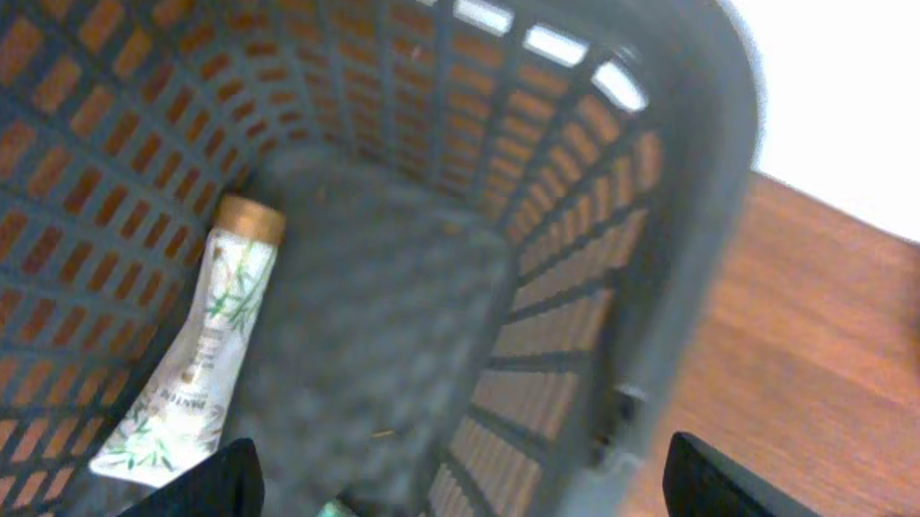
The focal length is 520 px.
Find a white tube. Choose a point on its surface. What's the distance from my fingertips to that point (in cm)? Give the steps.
Where the fingertips would meet: pixel (461, 465), depth ≈ 9.5 cm
White tube: pixel (165, 437), depth ≈ 34.7 cm
Ahead = object depth - fingertip depth = 34.7 - 9.5 = 25.2 cm
Right of the fingertips ≈ -20.2 cm
Down from the fingertips ≈ 7.2 cm
Straight-line distance = √(ahead² + right² + down²) = √(25.2² + (-20.2)² + 7.2²) = 33.1 cm
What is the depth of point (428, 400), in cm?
39.7
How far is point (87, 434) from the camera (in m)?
0.350
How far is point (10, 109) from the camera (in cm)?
21.8
